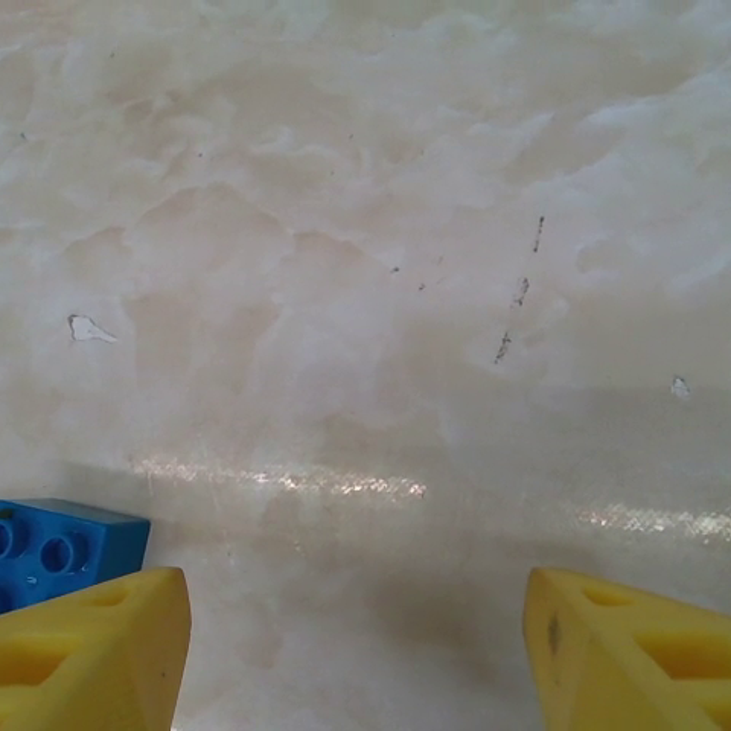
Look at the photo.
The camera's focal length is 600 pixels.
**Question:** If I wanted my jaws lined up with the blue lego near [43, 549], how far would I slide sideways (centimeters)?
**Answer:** 6.9 cm to the left

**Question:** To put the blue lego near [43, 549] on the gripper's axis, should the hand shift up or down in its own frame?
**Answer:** down

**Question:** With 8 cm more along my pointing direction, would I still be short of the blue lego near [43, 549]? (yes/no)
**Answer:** no

